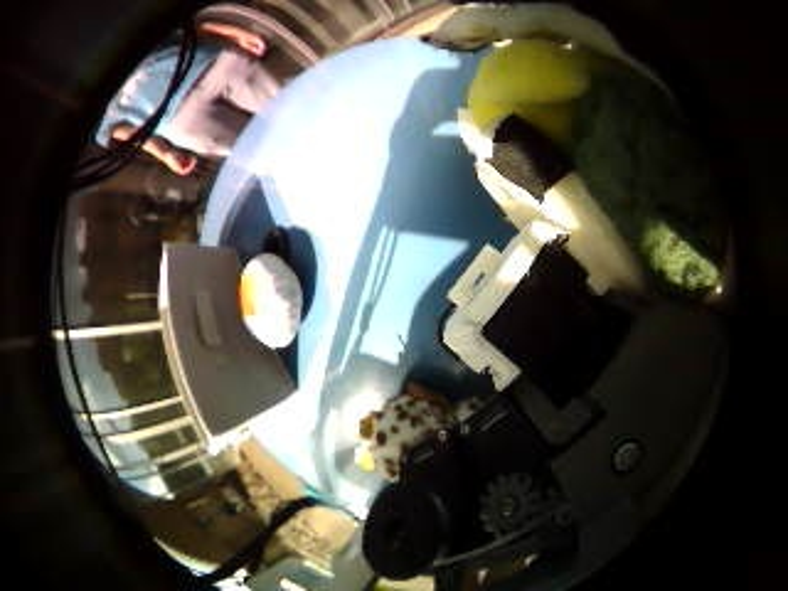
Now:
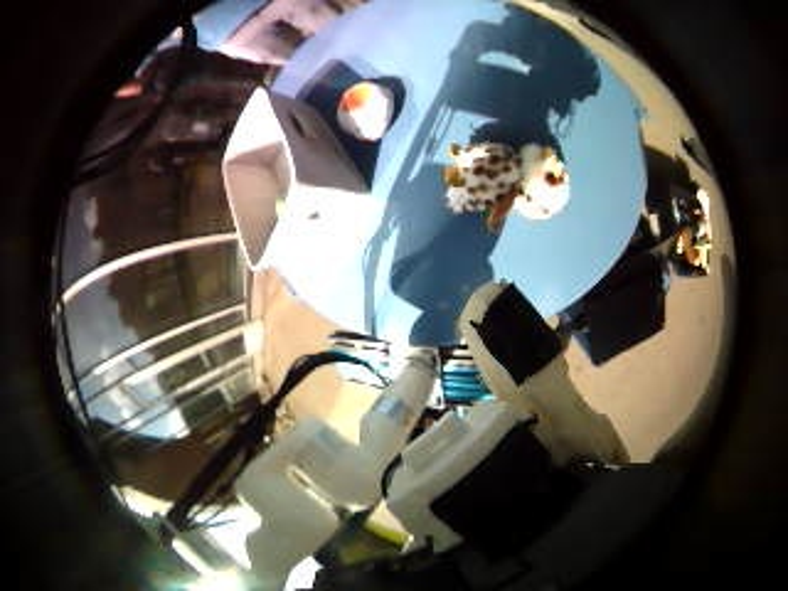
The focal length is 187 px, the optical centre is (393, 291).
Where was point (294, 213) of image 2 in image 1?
[225, 441]
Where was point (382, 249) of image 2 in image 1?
[323, 442]
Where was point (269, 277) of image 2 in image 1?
hidden
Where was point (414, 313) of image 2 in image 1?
[366, 491]
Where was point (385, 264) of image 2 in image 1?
[329, 453]
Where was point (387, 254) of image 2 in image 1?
[329, 447]
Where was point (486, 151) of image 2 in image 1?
[403, 449]
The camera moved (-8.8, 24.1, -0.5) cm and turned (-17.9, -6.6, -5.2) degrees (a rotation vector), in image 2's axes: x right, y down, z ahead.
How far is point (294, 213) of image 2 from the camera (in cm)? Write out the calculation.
Same point in image 1: (225, 441)
Lens distortion: too large to triangulate
Estimated depth ~ 23.4 cm
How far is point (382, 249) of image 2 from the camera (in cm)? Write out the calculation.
Same point in image 1: (323, 442)
Lens distortion: too large to triangulate
Estimated depth ~ 34.8 cm
